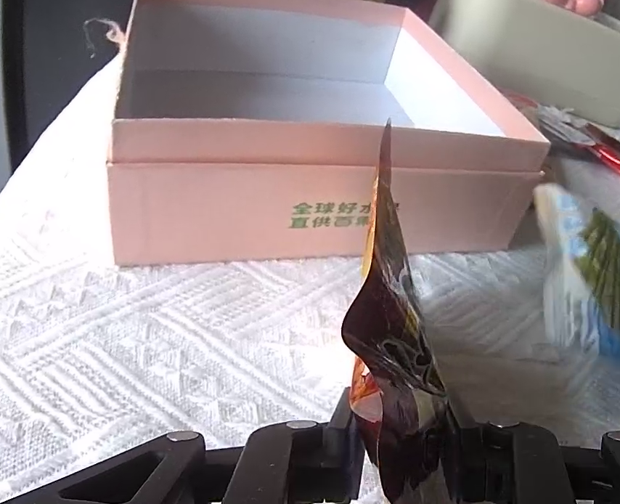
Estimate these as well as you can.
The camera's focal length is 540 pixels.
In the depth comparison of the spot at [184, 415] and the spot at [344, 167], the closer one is the spot at [184, 415].
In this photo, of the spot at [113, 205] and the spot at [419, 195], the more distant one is the spot at [419, 195].
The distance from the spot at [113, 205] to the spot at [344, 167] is 92 millimeters.
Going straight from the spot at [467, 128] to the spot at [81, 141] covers 219 millimeters.
